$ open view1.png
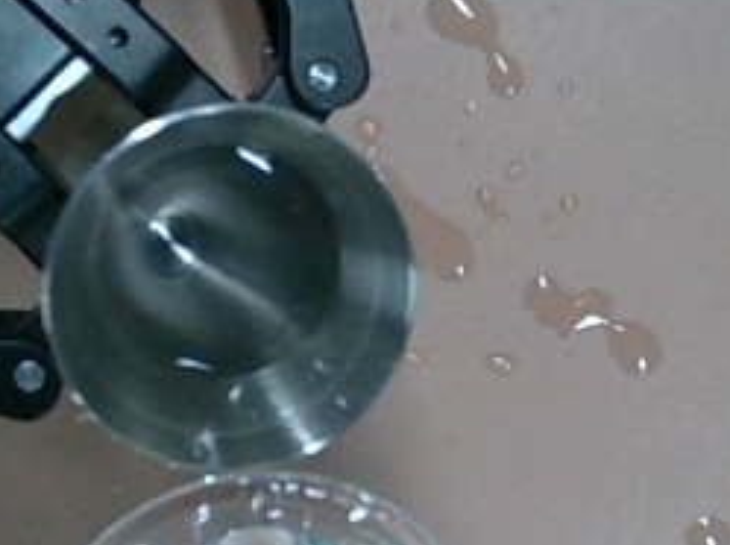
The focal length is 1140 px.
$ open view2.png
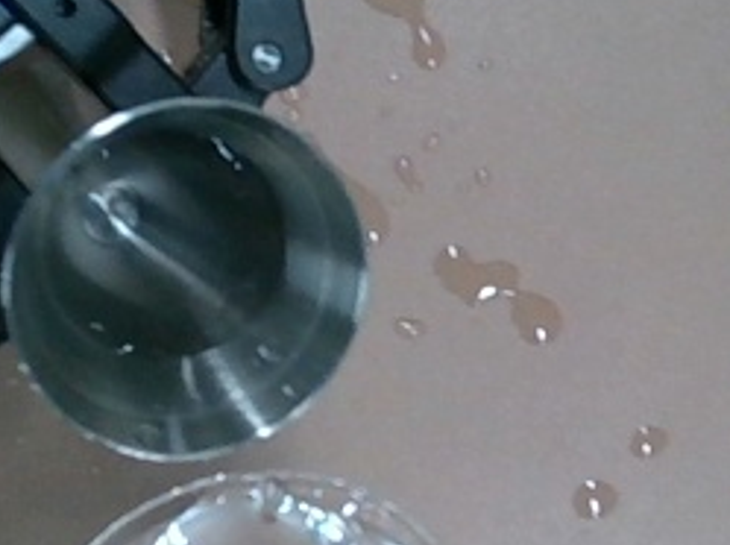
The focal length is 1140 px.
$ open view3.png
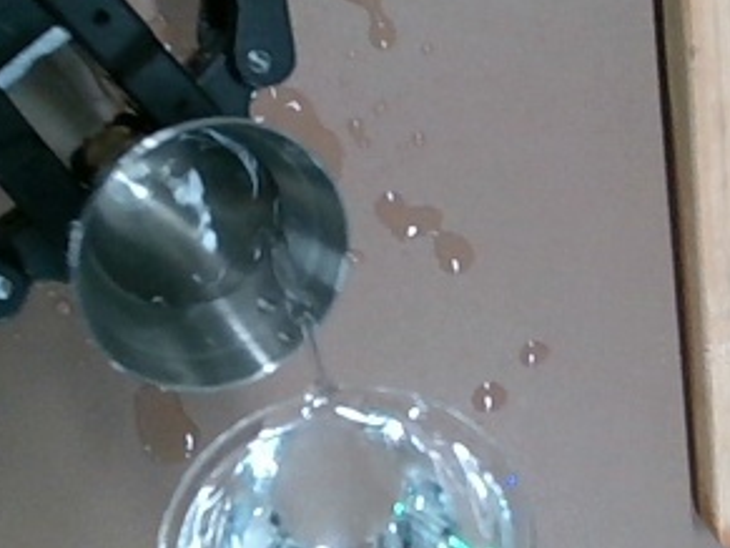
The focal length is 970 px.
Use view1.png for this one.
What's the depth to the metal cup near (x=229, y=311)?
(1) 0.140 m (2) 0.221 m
(1)

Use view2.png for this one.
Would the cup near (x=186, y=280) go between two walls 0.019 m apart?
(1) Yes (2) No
(2)

